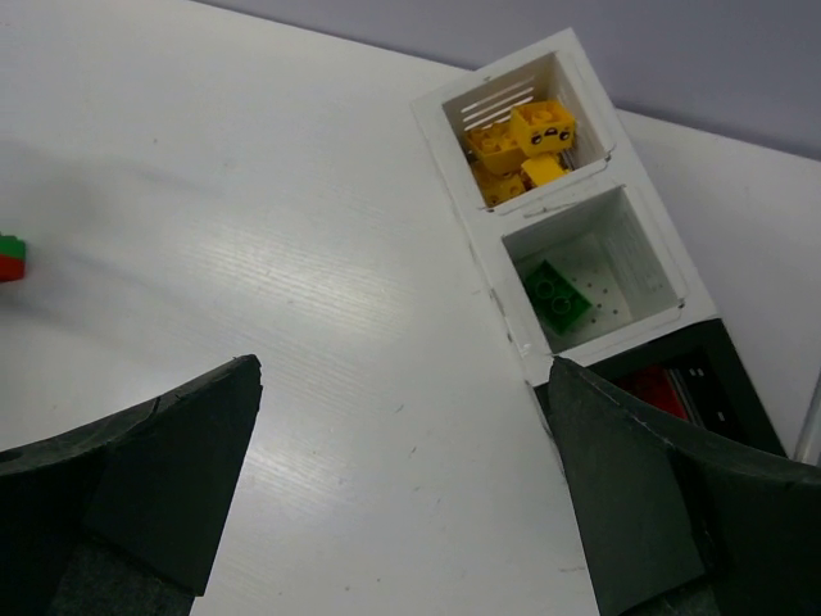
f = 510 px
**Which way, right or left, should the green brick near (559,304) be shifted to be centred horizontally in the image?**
left

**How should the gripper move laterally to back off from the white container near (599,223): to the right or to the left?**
left

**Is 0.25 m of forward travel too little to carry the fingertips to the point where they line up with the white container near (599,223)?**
nope

